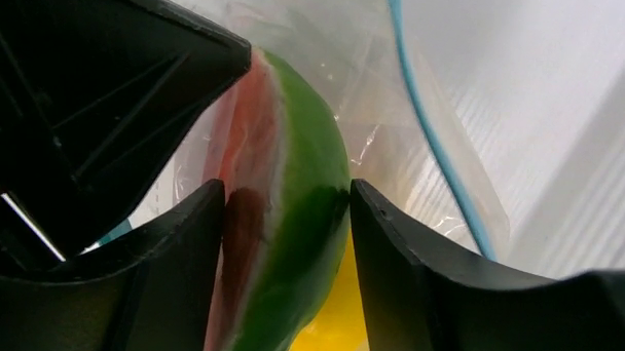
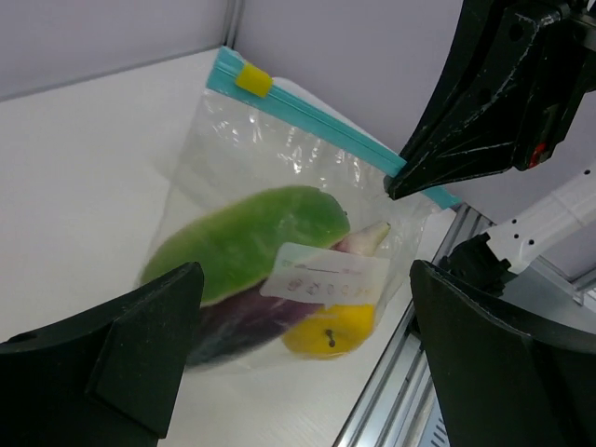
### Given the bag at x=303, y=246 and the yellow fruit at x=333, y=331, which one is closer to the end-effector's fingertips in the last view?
bag

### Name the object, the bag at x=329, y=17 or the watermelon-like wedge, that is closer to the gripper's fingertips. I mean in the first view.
watermelon-like wedge

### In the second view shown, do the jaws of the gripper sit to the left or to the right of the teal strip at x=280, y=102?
right

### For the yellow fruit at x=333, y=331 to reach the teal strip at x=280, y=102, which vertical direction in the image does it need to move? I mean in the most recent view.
up

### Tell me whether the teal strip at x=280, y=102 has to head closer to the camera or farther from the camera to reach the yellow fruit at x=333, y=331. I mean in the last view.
farther

